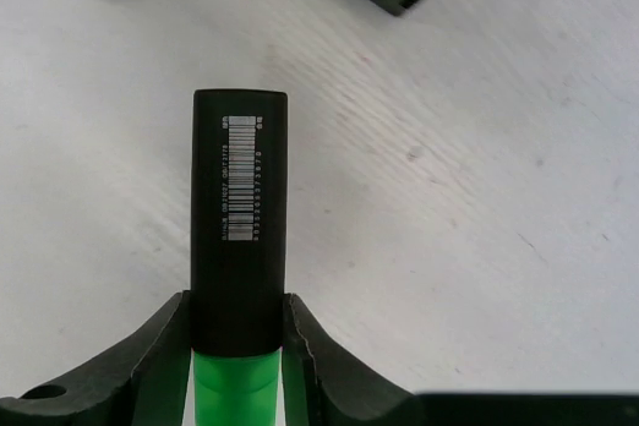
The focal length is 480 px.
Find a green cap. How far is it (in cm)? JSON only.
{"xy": [235, 387], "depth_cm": 14.1}
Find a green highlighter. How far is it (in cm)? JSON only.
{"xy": [240, 126], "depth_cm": 11.9}
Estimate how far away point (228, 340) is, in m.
0.135
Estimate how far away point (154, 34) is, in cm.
17.3
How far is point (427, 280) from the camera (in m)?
0.193
